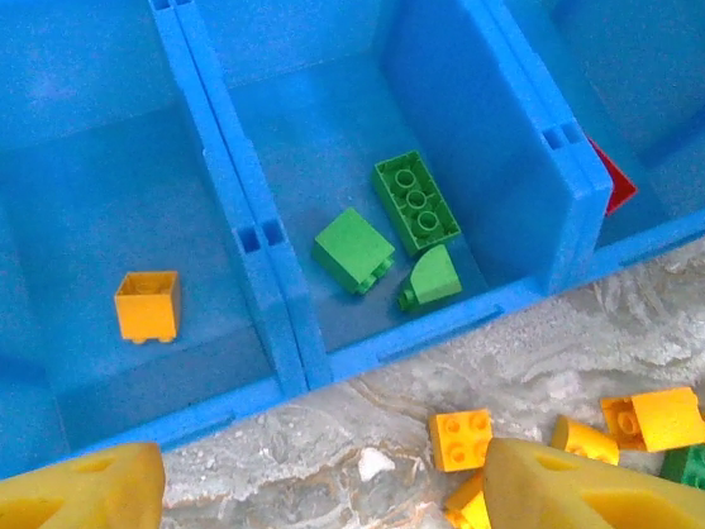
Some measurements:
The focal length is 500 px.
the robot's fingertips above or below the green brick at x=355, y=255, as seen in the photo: below
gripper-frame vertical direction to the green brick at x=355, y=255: down
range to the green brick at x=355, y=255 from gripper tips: 21 centimetres
